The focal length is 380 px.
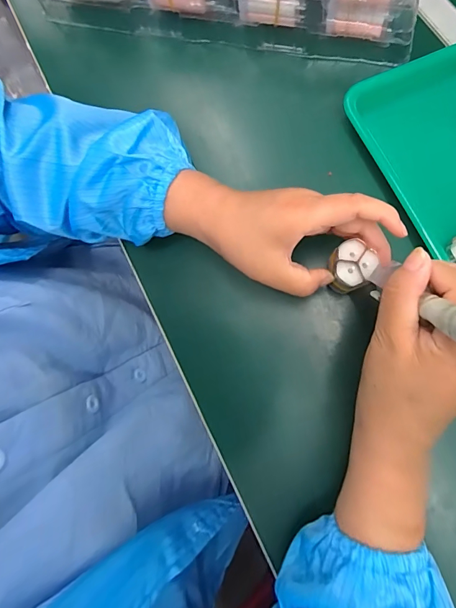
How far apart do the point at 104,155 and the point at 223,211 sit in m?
0.10

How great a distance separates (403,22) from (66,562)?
47.2cm

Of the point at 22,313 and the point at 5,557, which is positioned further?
the point at 22,313

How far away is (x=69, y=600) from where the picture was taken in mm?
237

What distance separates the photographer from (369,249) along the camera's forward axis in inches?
10.88

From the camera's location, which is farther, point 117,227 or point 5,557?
point 117,227

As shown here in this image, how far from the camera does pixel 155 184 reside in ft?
0.98

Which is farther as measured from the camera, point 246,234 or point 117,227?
point 117,227

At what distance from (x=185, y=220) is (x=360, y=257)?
13.7cm

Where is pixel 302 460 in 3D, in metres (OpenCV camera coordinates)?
(0.064, 0.114, 0.339)

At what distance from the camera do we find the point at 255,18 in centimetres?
35.0

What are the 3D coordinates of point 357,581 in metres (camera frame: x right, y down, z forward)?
(0.076, 0.144, 0.247)

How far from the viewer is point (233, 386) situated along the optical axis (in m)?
0.36

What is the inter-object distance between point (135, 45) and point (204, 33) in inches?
3.27

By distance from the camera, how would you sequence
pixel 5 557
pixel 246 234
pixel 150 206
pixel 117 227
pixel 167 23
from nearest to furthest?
pixel 5 557
pixel 246 234
pixel 150 206
pixel 117 227
pixel 167 23

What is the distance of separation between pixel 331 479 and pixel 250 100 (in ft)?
1.20

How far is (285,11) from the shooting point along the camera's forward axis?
335 mm

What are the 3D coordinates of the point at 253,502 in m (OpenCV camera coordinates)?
(0.026, 0.140, 0.342)

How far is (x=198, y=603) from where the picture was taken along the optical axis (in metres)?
0.37

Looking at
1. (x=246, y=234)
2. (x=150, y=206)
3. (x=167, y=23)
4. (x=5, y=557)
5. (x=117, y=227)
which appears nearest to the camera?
(x=5, y=557)

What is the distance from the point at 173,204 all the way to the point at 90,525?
0.645ft

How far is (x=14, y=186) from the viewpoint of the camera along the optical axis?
0.31 meters

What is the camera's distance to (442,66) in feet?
1.02
